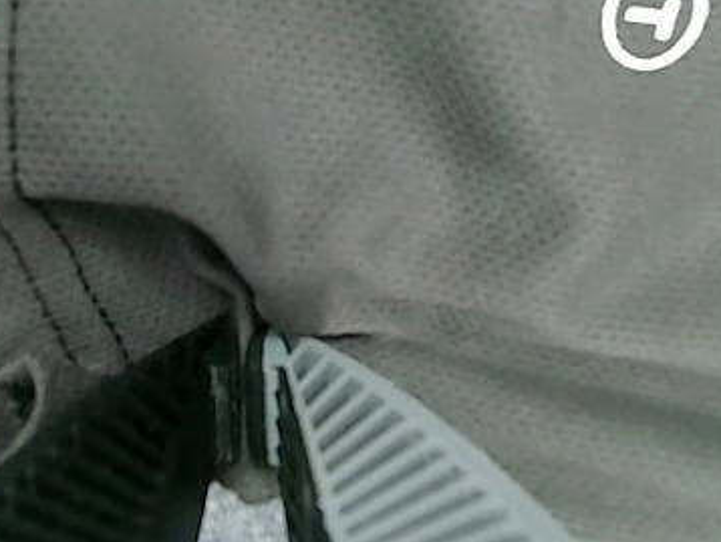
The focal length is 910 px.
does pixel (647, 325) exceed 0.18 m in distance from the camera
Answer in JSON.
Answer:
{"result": false}
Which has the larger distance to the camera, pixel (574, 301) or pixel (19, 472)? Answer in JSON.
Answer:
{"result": "pixel (574, 301)"}
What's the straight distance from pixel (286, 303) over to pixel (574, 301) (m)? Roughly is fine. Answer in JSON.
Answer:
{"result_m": 0.04}
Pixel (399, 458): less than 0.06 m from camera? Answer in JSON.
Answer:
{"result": false}
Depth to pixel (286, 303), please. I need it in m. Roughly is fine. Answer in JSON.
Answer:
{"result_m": 0.13}
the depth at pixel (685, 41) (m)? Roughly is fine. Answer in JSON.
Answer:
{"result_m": 0.13}
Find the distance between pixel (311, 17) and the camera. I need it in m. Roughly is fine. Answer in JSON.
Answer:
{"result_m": 0.11}
